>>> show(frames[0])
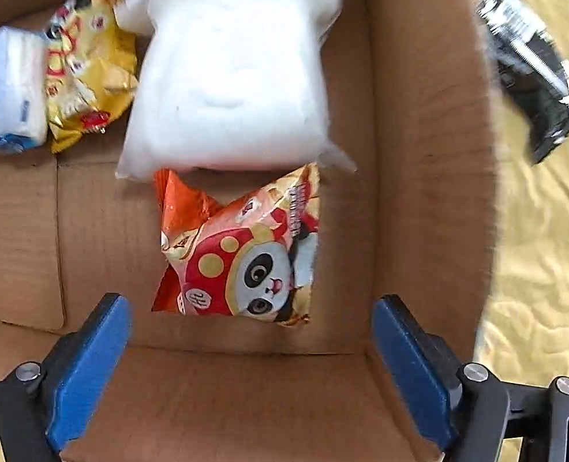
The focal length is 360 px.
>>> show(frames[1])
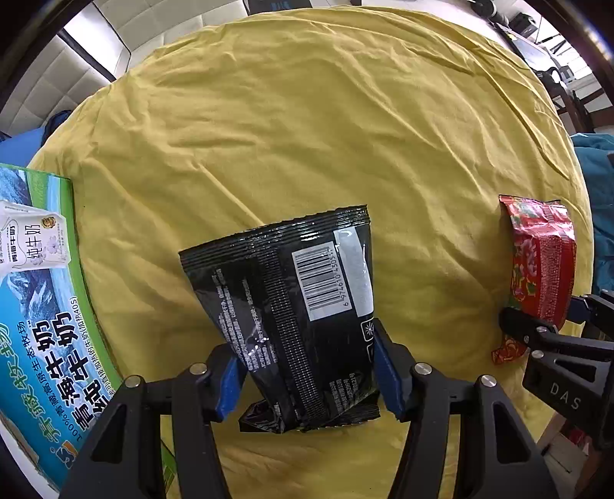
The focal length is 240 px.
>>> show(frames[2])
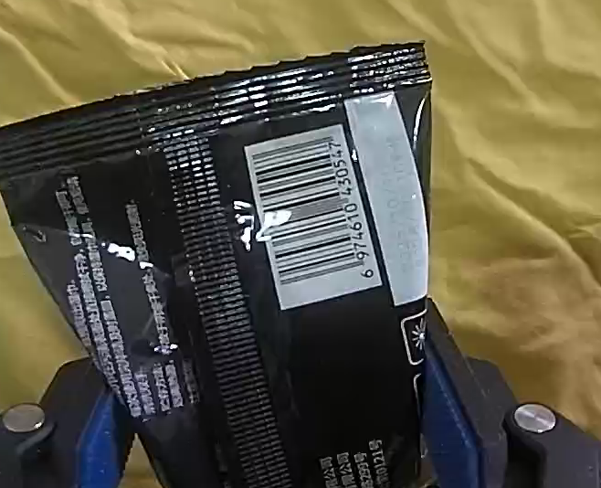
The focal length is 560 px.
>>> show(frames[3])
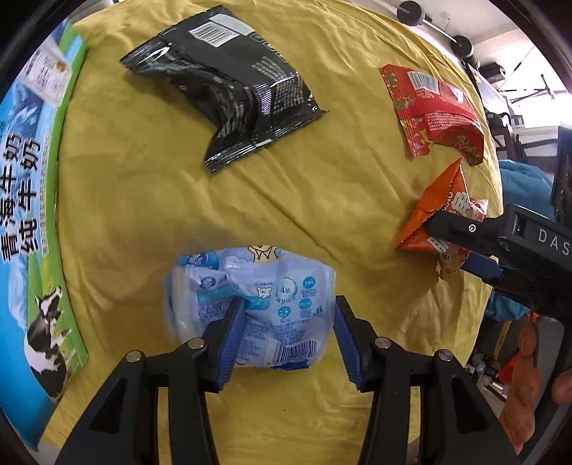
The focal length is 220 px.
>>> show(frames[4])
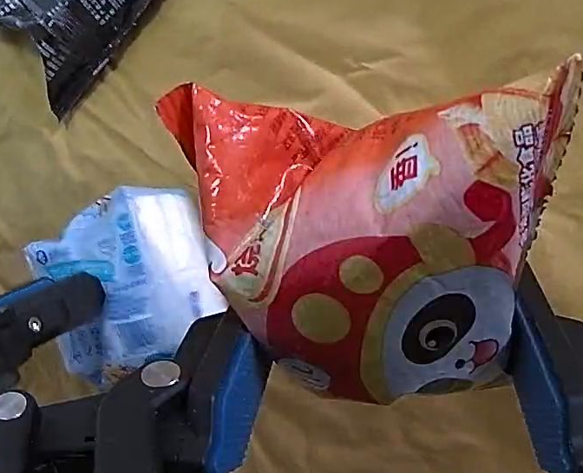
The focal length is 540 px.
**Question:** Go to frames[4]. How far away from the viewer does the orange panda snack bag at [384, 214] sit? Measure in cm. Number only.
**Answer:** 7.8

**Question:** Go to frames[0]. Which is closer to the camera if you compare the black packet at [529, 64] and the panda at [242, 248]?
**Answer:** panda

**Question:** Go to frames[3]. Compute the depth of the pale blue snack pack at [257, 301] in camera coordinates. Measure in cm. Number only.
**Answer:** 9.8

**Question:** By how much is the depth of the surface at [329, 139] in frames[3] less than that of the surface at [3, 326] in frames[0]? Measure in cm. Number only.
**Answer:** 6.2

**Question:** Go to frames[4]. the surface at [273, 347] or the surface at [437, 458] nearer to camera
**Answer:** surface at [273, 347]

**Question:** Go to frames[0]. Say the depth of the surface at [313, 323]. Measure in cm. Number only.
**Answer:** 19.2

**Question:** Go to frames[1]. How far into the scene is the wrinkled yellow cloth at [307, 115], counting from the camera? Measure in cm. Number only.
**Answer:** 9.7

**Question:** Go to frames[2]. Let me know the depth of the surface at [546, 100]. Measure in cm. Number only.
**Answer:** 23.1

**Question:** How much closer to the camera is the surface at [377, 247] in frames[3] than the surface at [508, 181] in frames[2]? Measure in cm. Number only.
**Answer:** 9.3

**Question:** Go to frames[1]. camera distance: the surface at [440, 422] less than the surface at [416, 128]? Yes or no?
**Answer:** Yes

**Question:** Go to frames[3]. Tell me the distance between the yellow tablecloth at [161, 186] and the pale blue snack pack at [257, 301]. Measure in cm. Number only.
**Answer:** 8.0

